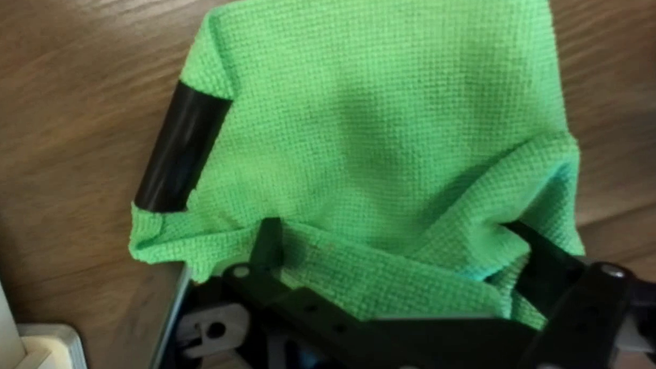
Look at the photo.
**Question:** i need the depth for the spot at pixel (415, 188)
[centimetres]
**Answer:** It's about 14.2cm away.

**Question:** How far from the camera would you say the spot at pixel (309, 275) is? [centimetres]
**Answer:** It's about 14.4cm away.

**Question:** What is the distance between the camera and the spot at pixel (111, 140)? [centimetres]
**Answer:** Estimated at 14.5cm.

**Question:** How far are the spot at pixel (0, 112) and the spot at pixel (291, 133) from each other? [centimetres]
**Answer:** It's about 10.6cm.

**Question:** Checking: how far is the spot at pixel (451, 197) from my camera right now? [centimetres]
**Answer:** The depth is 14.3cm.

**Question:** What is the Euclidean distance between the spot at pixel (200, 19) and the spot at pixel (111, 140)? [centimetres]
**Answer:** ~5.6cm

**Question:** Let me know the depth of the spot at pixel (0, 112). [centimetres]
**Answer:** Roughly 14.1cm from the viewpoint.

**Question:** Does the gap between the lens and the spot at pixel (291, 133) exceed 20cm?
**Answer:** Nope

